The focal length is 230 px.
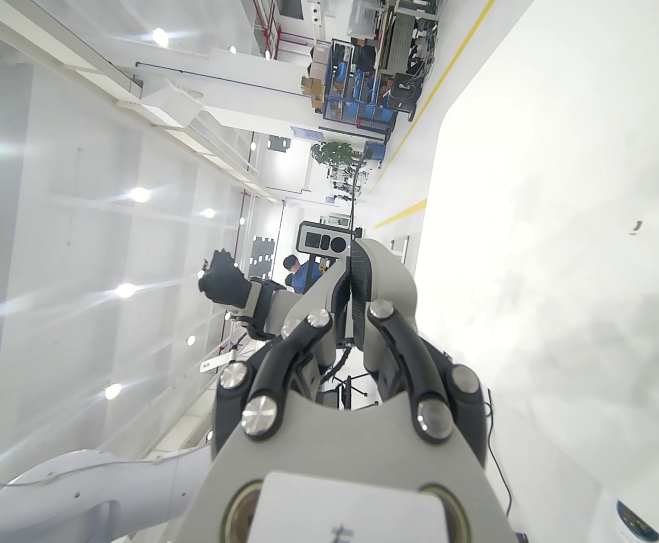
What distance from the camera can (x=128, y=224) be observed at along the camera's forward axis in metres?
3.66

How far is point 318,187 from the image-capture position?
6842 mm

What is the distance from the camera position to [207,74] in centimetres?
408.3

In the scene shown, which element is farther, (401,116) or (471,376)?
(401,116)

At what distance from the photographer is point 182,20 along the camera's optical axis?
3854 mm

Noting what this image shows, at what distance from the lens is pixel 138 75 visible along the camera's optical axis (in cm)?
341.1

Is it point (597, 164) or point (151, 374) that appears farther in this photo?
point (151, 374)

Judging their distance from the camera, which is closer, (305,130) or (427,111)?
(427,111)

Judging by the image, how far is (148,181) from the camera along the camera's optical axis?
3911 millimetres

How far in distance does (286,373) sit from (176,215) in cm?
561.5

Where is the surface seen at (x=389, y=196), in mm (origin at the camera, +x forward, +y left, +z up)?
(4243, -747, 1068)

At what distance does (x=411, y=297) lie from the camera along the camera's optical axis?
9.6 centimetres

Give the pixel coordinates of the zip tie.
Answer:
[353,205]

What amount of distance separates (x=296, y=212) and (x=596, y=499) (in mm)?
7050

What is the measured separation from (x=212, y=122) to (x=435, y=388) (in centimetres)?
640.3

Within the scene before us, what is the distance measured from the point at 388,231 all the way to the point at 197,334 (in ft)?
17.05

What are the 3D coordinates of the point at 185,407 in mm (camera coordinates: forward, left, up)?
(5650, 4036, -3786)

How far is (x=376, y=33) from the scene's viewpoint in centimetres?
340.9
